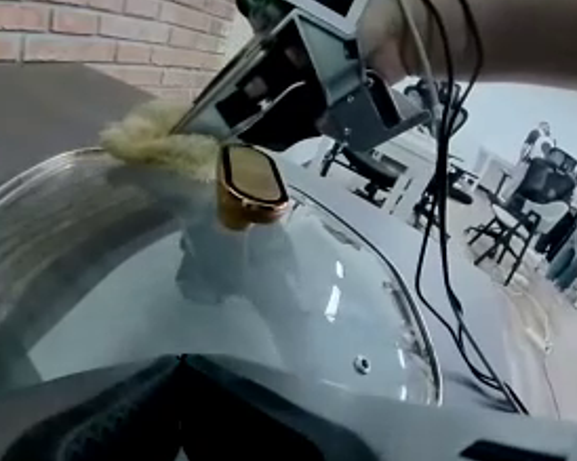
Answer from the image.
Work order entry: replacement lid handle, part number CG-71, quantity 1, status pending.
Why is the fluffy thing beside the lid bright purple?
It's actually yellowish, not purple.

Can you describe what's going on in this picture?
A close, tilted view looks down on a clear, shiny lid with a gold-coloured handle on top, with dark gripper parts along the bottom edge. Behind it, a person's arm is next to a metal device with dangling cables, and a fluffy yellowish item rests near the lid. A brick-patterned wall is at the upper left, and a bright room with black chairs is at the right.

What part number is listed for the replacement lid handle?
The part number listed is CG-71.

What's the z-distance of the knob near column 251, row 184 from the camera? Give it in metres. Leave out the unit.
0.161

